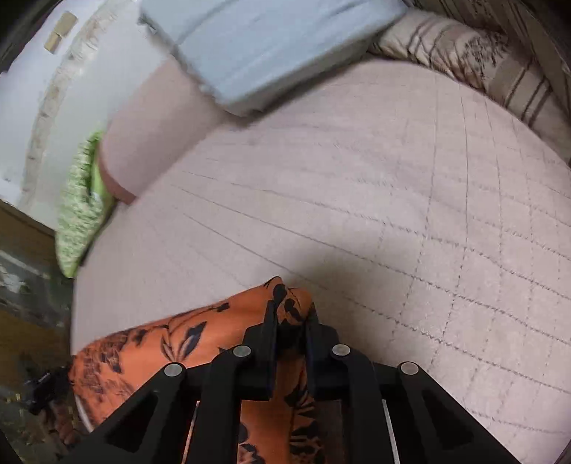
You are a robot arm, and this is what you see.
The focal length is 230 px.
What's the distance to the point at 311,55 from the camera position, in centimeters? 22.5 cm
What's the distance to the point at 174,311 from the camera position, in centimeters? 24.9 cm
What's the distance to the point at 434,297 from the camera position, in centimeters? 12.2 cm
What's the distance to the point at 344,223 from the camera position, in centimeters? 18.2 cm
